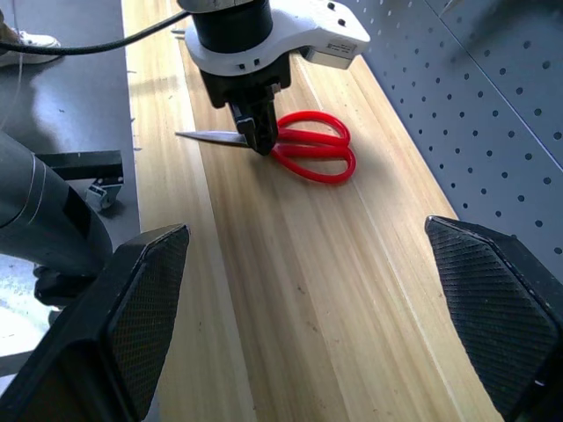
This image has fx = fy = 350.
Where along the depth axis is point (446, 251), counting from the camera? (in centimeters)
Close to 9.4 centimeters.
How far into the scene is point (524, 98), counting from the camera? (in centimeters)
27.6 centimeters, roughly.
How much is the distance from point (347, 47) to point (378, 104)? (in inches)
It comes to 7.5 inches.
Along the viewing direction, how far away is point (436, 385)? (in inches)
I'd estimate 9.7 inches.
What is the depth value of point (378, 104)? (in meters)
Its depth is about 0.413 meters.
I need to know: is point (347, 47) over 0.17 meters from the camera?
Yes
